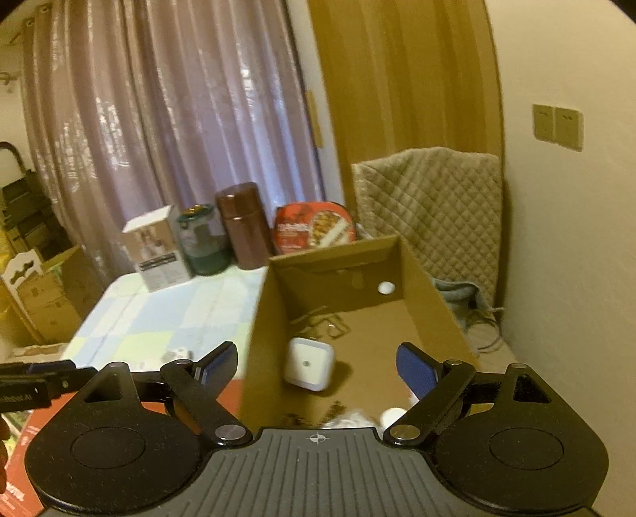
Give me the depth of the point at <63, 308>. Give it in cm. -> 99.4 centimeters
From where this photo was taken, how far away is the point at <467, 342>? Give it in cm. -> 24.1 centimeters
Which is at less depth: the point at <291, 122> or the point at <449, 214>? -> The point at <449, 214>
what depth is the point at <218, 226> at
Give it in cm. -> 70.3 centimeters
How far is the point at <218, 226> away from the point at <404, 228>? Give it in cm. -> 46.2 centimeters
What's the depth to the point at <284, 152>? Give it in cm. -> 146.0 centimeters
